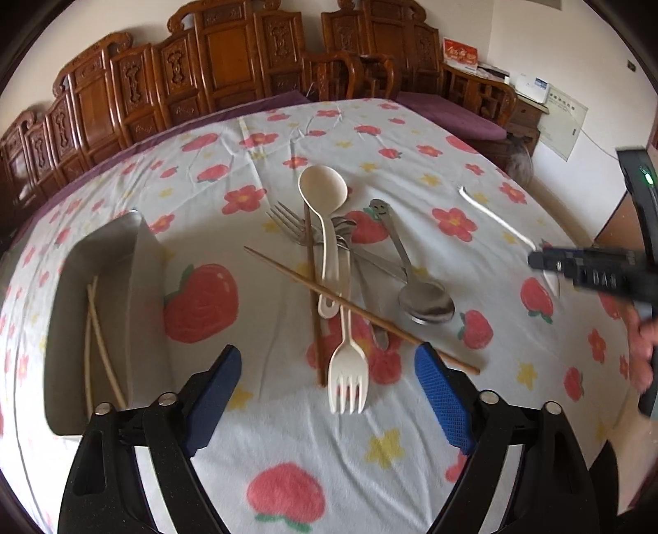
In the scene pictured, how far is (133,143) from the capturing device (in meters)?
0.792

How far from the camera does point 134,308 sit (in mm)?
137

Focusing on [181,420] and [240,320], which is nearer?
[181,420]

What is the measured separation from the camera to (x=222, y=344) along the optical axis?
0.175 metres

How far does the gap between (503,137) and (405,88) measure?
0.601 meters

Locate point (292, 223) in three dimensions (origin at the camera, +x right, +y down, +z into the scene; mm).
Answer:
(-36, -56, 248)

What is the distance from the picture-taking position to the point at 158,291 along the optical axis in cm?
19.1

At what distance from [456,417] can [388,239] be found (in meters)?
0.188

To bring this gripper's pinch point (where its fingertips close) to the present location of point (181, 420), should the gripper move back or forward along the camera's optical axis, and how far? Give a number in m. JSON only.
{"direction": "back", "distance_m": 0.068}

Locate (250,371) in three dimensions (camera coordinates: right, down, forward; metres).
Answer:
(-0.055, 0.065, 0.164)

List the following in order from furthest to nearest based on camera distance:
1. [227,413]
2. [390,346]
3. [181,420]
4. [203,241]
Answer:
[203,241] → [390,346] → [227,413] → [181,420]

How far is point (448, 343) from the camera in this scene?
174mm

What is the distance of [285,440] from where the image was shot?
137mm

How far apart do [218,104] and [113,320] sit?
1.106m

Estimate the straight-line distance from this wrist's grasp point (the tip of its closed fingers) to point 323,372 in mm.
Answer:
44

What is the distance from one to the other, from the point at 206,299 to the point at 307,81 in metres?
1.127

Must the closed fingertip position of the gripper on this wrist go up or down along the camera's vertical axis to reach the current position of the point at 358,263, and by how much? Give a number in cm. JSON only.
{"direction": "up", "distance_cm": 4.9}

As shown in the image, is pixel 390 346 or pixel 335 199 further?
pixel 335 199

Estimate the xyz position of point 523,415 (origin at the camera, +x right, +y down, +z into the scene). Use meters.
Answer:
(0.068, 0.048, 0.059)

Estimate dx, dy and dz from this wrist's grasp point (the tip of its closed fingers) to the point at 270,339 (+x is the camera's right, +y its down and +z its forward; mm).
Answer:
(-42, 9, 48)

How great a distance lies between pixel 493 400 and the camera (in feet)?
0.216

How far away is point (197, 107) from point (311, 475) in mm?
1277

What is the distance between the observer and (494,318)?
184 mm

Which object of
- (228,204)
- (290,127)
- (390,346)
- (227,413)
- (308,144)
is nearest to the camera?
(227,413)

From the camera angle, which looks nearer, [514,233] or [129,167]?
[514,233]

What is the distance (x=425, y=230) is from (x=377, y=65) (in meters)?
0.749

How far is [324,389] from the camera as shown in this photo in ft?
0.517
